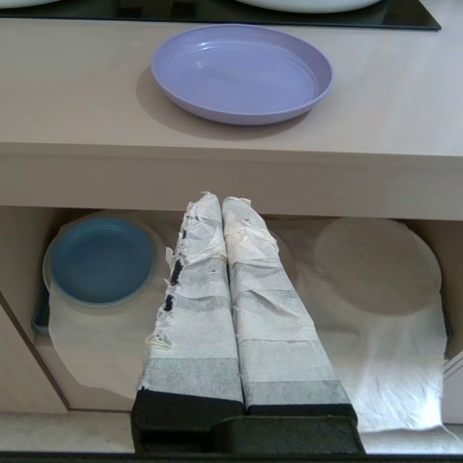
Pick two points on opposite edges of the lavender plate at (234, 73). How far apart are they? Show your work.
Actual size ≈ 19.7 cm
Edges: (152, 63), (330, 86)
Apparent size = √((330 − 152)² + (86 − 63)²) = 179 px
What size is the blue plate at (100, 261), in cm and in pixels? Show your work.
Actual size ≈ 19.6 cm
Edges: (50, 261), (152, 261)
Apparent size = 152 − 50 = 102 px
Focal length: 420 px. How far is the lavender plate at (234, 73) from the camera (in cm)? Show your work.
Depth = focal length × actual size ÷ apparent size = 420 × 19.7 ÷ 179 = 46.2 cm
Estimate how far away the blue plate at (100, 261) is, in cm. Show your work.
Depth = focal length × actual size ÷ apparent size = 420 × 19.6 ÷ 102 = 80.7 cm
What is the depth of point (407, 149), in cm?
41.2
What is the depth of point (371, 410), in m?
0.785
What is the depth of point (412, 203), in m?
0.461
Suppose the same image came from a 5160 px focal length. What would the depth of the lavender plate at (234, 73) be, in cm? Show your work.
Depth = focal length × actual size ÷ apparent size = 5160 × 19.7 ÷ 179 = 567.9 cm
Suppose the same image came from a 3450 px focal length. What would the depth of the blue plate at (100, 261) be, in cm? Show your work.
Depth = focal length × actual size ÷ apparent size = 3450 × 19.6 ÷ 102 = 662.9 cm
